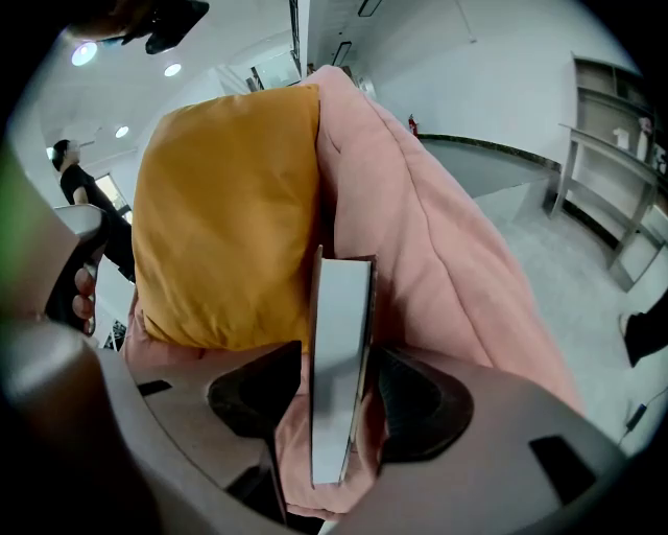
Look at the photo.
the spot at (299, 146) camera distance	198 mm
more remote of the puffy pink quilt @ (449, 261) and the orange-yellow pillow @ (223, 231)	the orange-yellow pillow
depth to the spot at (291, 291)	237 mm
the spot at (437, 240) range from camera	98 mm
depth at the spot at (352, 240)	168 mm
